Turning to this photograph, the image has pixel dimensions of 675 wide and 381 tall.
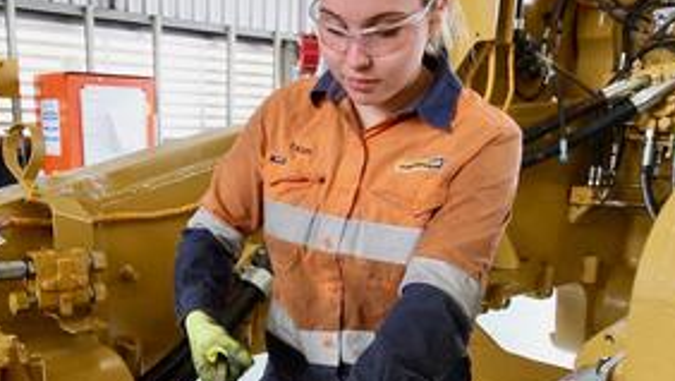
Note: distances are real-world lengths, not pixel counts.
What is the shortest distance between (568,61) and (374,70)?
7.69 ft

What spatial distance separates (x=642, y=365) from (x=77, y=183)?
1.75 meters

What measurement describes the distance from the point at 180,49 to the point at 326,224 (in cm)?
653

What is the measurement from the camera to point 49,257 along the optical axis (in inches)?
68.8

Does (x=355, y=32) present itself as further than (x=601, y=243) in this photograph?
No

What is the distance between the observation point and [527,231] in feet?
10.0

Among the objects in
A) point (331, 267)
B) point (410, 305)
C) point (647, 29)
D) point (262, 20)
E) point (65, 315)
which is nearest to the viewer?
point (410, 305)

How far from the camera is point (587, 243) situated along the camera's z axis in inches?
132

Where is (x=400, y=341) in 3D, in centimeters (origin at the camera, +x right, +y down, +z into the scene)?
(10, 24, 114)

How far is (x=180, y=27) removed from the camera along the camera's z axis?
7.47m

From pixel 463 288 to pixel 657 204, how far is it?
80.1 inches

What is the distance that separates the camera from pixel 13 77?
211 inches

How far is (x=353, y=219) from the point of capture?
4.53 ft

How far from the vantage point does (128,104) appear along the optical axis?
5924 mm

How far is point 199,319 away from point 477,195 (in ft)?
1.91

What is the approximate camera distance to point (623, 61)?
3153mm

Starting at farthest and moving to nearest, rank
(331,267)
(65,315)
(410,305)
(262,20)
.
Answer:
(262,20) → (65,315) → (331,267) → (410,305)

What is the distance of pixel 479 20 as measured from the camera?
3.04 metres

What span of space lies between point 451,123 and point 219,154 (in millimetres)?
1072

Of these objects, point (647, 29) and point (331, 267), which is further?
point (647, 29)

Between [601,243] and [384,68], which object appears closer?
[384,68]

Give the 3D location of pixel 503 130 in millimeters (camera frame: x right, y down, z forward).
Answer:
(299, -104, 1354)

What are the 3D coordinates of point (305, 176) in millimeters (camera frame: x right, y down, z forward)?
(-66, -25, 1442)
